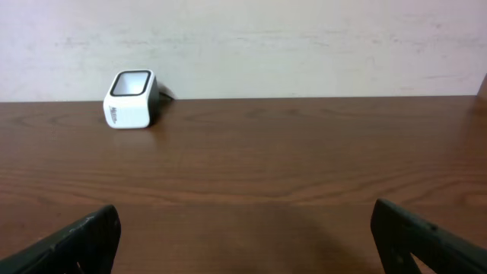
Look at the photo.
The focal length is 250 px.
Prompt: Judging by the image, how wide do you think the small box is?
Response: 0.102 metres.

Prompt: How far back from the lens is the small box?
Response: 0.456 metres.

